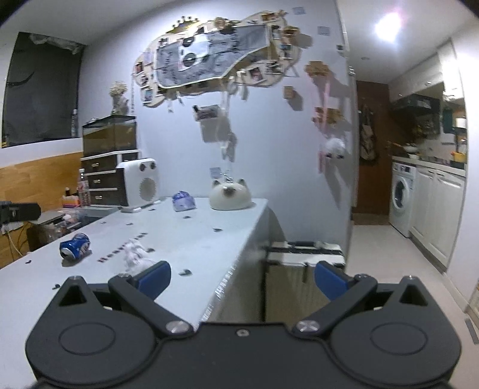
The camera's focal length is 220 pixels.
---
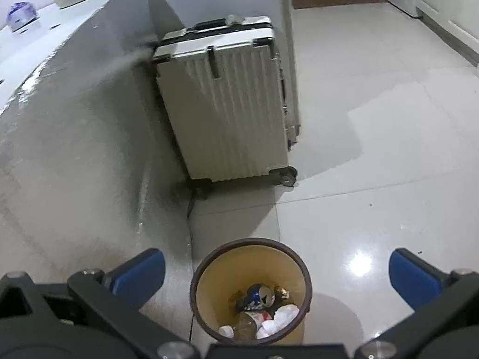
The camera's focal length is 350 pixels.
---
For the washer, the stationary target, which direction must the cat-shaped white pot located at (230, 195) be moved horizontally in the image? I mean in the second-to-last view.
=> right
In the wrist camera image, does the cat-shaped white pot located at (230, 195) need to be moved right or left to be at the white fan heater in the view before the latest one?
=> left
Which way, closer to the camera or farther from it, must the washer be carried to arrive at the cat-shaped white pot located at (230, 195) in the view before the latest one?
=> closer
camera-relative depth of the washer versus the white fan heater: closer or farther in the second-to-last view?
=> farther
